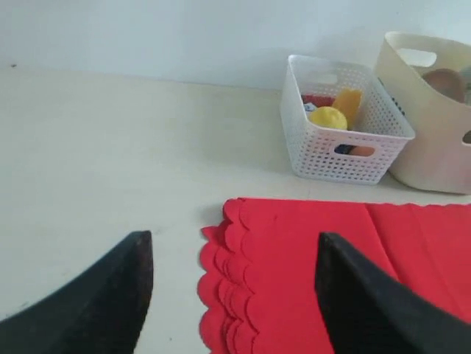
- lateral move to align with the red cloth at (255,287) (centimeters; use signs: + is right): 2.0
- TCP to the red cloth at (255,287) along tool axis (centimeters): 19.5
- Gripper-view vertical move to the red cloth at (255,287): down
